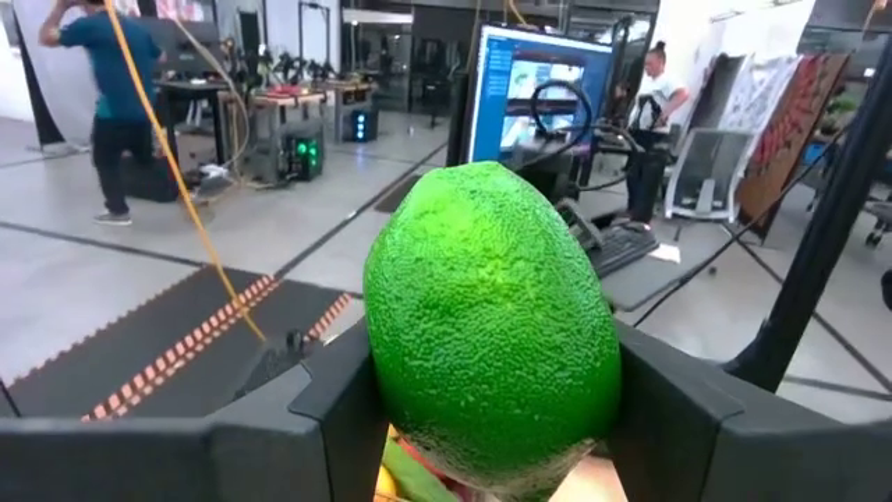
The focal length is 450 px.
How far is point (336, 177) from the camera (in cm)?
497.5
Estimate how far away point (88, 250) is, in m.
2.975
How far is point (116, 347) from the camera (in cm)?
212.2
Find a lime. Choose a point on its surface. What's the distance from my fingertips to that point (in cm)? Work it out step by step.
Where the fingertips would meet: pixel (491, 334), depth ≈ 11.0 cm
Lime: pixel (491, 324), depth ≈ 7.5 cm
Forward = object depth − fingertip depth = 7.5 − 11.0 = -3.5 cm
Right of the fingertips ≈ -0.3 cm
Down from the fingertips ≈ -0.8 cm
Distance = √(forward² + right² + down²) = √((-3.5)² + (-0.3)² + (-0.8)²) = 3.6 cm
